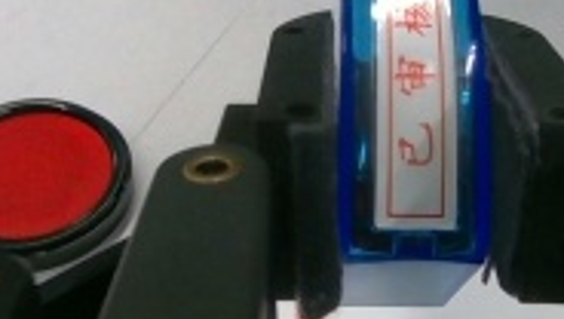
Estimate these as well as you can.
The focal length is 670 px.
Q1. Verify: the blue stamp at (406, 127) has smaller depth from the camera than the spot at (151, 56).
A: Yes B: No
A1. A

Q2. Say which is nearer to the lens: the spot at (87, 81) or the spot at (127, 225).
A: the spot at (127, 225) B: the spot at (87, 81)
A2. A

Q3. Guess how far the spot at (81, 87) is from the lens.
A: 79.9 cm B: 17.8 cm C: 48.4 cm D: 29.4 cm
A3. D

